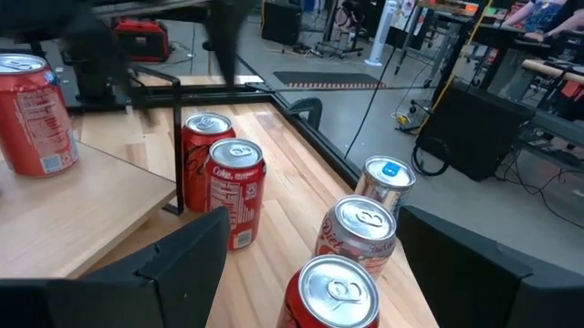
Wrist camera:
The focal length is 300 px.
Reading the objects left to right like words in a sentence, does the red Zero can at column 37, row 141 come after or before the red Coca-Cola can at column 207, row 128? before
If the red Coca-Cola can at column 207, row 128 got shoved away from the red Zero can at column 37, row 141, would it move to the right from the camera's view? yes
